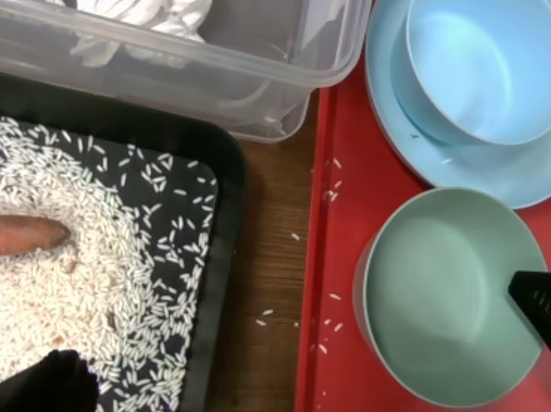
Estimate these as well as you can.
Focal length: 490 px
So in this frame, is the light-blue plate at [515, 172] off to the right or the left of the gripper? Right
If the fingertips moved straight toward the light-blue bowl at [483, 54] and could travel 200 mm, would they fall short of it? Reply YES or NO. YES
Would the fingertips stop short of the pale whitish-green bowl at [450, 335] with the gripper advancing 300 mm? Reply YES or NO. NO
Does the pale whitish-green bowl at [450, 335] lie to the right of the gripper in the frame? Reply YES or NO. YES
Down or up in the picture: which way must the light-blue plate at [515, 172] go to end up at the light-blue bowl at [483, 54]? Up
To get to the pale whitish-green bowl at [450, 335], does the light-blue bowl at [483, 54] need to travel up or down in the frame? Down
